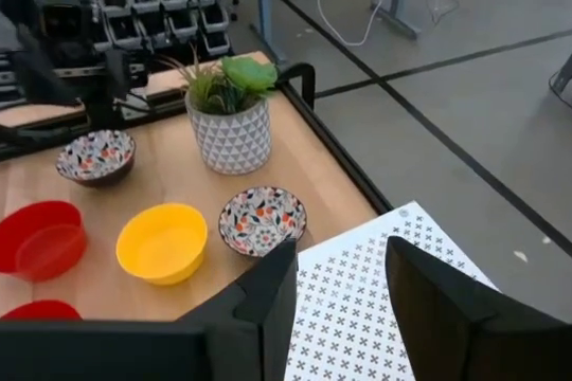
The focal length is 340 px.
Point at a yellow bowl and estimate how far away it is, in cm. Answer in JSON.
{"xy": [163, 236], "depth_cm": 50.4}
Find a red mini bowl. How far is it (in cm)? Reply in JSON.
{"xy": [36, 242], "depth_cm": 49.7}
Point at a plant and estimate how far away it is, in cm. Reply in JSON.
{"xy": [227, 89], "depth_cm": 50.4}
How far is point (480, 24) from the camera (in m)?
2.970
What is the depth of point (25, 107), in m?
0.701
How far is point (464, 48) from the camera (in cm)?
270.0
